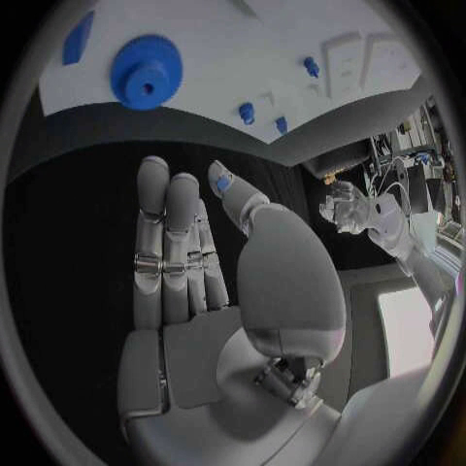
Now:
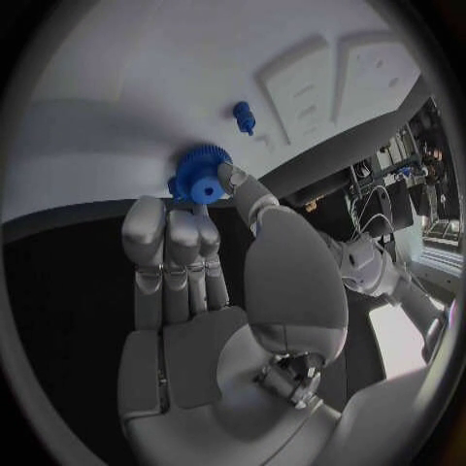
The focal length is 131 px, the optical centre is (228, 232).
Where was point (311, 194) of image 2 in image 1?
[331, 164]
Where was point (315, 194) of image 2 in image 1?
[334, 166]
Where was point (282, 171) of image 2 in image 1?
[315, 125]
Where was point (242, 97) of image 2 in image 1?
[312, 55]
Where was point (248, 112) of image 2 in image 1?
[315, 65]
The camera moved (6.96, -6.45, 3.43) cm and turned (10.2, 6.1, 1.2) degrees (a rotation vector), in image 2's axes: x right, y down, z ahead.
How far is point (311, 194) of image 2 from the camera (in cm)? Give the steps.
In image 1: (331, 164)
Lens distortion: too large to triangulate
Estimated depth ≈ 115.1 cm
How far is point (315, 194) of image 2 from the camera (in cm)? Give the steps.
In image 1: (334, 166)
Lens distortion: too large to triangulate
Estimated depth ≈ 113.0 cm
